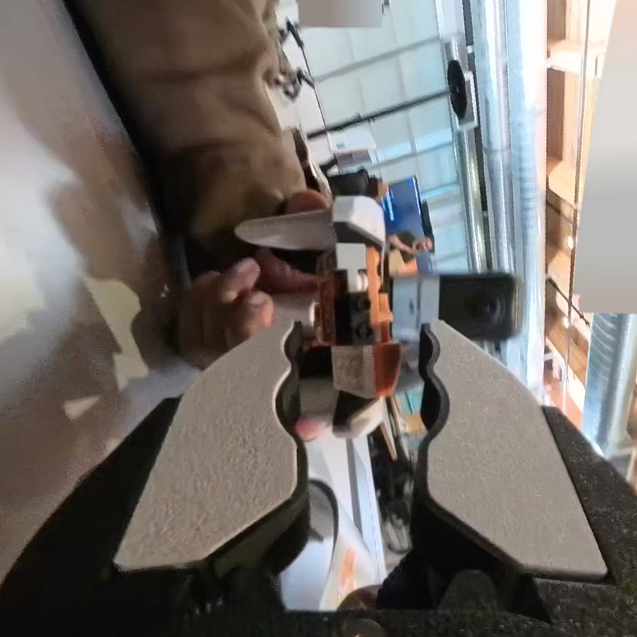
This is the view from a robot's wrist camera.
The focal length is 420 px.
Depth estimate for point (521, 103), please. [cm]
About 437.3 centimetres.
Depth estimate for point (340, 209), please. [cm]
About 13.1 centimetres.
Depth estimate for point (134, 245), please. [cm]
About 23.8 centimetres.
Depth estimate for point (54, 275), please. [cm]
About 17.6 centimetres.
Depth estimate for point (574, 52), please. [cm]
About 378.0 centimetres.
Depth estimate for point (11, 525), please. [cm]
About 12.6 centimetres.
